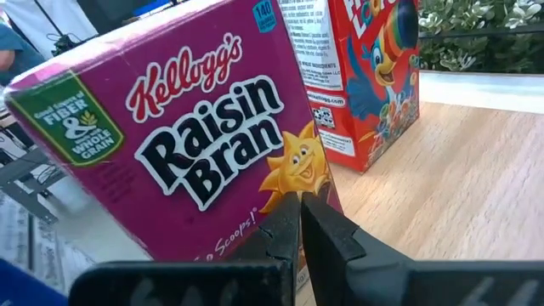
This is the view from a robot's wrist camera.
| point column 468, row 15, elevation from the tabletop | 0.04 m |
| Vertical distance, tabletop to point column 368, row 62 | 0.06 m |
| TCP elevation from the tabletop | 0.04 m |
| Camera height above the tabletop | 0.13 m |
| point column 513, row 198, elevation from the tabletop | 0.00 m |
